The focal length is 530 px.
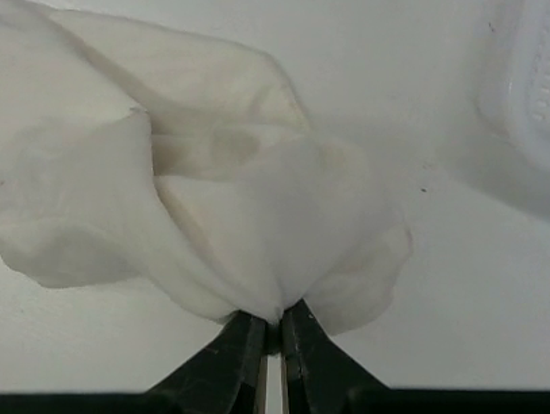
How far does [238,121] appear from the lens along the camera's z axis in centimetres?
33.2

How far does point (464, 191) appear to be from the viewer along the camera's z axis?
37.2cm

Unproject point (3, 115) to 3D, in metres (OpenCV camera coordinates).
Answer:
(-0.146, -0.049, 0.285)

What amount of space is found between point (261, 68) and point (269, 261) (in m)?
0.224

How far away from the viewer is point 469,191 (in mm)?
373

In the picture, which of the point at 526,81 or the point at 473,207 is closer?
the point at 526,81

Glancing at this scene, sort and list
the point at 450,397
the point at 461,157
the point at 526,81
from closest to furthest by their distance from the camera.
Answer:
the point at 450,397 → the point at 526,81 → the point at 461,157

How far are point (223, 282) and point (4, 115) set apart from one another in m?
0.209

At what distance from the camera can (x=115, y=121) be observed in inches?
10.96

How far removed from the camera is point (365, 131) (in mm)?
358

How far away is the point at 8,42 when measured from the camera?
292 millimetres

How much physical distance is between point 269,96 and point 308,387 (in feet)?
0.925

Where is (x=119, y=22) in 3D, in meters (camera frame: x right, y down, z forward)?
(-0.093, -0.110, 0.323)

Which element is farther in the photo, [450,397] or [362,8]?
[362,8]

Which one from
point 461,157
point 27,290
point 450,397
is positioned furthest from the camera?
point 461,157

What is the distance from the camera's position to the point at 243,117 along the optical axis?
0.334m

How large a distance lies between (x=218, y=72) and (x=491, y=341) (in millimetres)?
270

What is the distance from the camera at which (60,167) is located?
0.267 m

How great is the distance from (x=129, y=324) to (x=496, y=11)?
0.323m

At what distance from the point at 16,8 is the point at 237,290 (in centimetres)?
25.6

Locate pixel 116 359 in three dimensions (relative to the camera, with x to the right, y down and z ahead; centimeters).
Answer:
(-10.4, 10.0, 34.4)

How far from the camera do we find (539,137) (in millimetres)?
271
